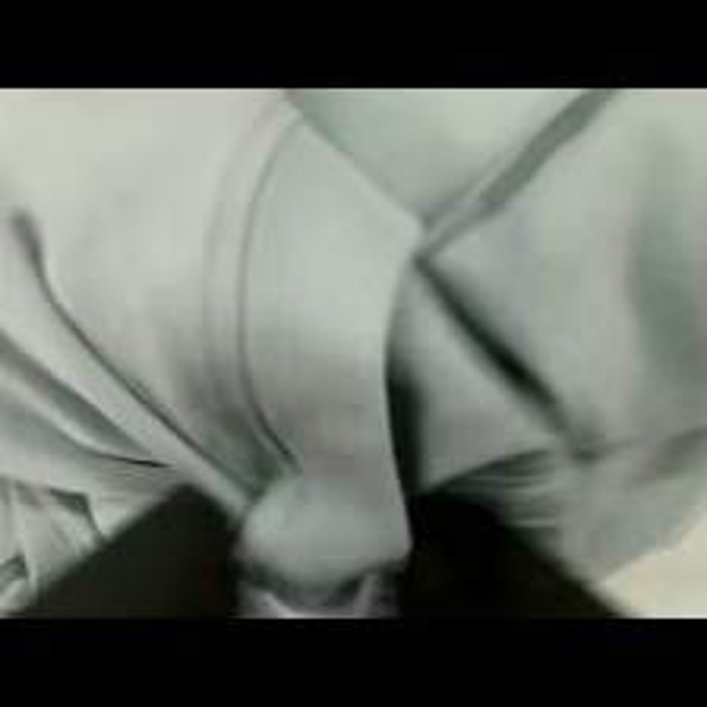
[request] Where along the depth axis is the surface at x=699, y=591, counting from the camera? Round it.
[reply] 18 cm
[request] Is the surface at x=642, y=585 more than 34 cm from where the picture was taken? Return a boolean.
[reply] false
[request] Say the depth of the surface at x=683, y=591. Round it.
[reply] 18 cm
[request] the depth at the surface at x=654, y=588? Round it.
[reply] 18 cm
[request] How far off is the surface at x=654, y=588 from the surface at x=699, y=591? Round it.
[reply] 1 cm
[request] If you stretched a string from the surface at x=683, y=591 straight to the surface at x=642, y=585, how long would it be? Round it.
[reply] 1 cm
